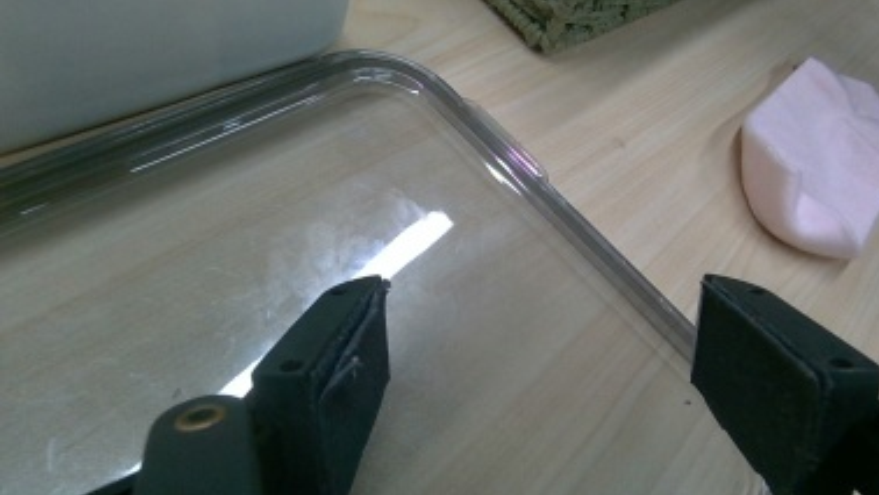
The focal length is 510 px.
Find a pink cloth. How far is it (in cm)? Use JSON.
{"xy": [831, 159], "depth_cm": 25.3}
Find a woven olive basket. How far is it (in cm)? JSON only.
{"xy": [556, 22], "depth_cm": 19.6}
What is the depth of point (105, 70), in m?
0.115
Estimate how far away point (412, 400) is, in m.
0.127
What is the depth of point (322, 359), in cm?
6.8
